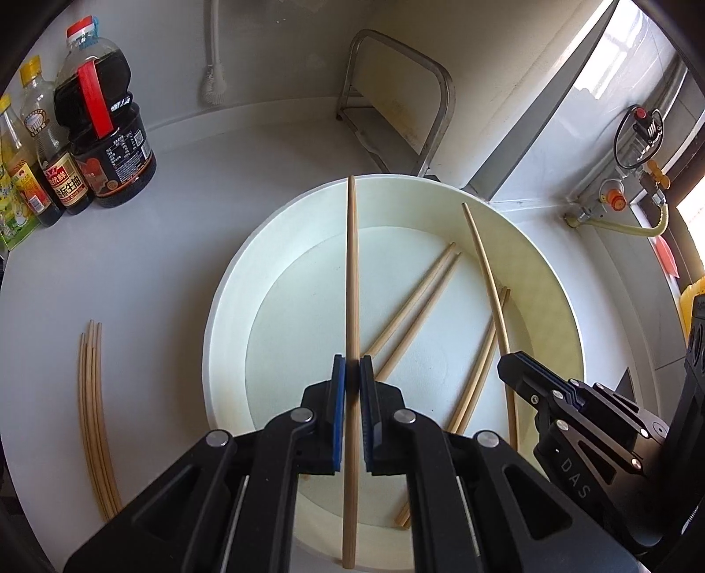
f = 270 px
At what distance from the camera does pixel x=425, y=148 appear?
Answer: approximately 0.222 metres
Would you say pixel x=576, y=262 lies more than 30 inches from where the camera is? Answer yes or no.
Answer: no
